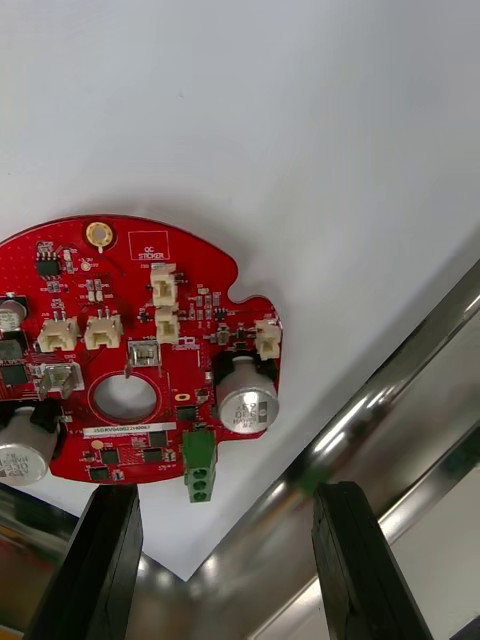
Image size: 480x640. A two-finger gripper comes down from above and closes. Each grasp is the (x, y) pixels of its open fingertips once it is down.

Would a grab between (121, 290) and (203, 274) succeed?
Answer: Yes

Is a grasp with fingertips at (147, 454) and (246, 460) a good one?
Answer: Yes

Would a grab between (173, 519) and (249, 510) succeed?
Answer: No

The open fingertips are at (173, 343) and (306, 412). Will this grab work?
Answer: Yes

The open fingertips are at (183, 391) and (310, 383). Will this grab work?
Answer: Yes

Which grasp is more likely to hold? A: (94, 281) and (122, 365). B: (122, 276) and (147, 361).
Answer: A

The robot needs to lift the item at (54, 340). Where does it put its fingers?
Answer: [[57, 250], [103, 395]]

